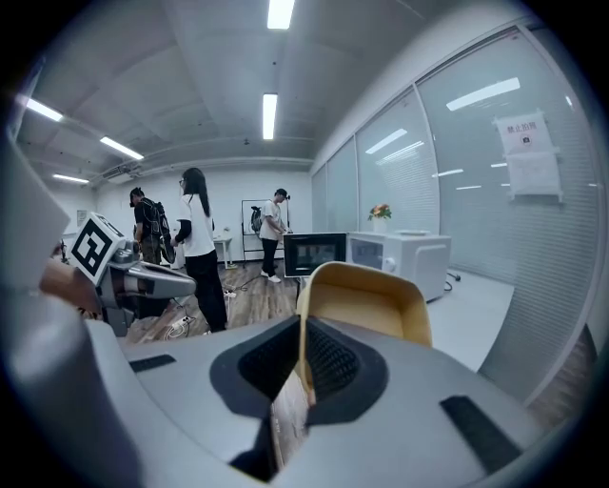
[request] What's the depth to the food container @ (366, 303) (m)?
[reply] approx. 0.157 metres
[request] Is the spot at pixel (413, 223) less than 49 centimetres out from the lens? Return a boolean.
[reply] false
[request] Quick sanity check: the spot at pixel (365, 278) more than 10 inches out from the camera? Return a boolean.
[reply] false
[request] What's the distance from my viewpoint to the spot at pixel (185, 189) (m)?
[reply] approx. 0.937 metres
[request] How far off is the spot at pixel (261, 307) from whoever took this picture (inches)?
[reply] approx. 69.4 inches
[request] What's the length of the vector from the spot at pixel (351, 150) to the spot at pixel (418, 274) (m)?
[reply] approx. 2.155 metres
